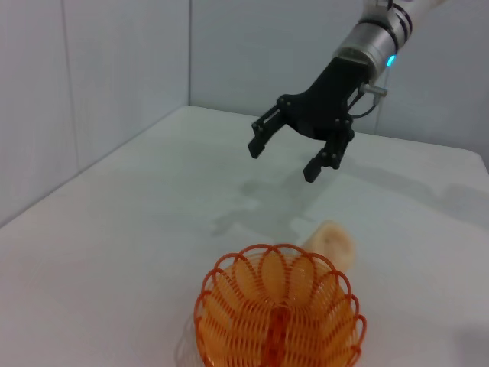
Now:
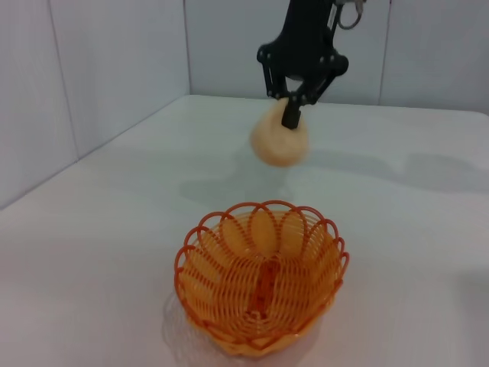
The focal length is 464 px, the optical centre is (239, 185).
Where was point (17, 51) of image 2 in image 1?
[32, 64]
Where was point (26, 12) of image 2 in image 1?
[44, 25]
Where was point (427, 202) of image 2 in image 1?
[424, 248]
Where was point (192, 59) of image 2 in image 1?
[195, 70]
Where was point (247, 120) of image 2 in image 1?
[247, 140]
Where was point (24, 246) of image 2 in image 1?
[28, 268]
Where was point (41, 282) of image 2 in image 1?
[48, 312]
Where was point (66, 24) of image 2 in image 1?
[80, 37]
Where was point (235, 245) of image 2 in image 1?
[246, 288]
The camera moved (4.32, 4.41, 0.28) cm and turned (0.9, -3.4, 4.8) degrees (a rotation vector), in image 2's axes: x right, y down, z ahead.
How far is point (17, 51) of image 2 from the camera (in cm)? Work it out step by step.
Match in image 1: (32, 64)
Lens distortion: small
Without the rotation = (32, 64) rotated by (-0.9, 3.4, -4.8) degrees = (56, 91)
Shift in y = 91 - 51 = 40 px
Pixels from centre = 91 - 185 = -94 px
Depth = (focal length * move down - pixels from centre * move ahead) / shift = (464 * 4.41 - (-94) * 0.28) / 40 = (2046.24 - (-26.32)) / 40 = 2072.56 / 40 = 51.8 cm
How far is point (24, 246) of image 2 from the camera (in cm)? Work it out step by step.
Match in image 1: (28, 268)
Lens distortion: small
Without the rotation = (28, 268) rotated by (-0.9, 3.4, -4.8) degrees = (67, 289)
Shift in x = 67 - 24 = 43 px
Pixels from centre = 67 - 239 = -172 px
Depth = (focal length * move right - pixels from centre * move ahead) / shift = (464 * 4.32 - (-172) * 0.28) / 43 = (2004.48 - (-48.16)) / 43 = 2052.64 / 43 = 47.7 cm
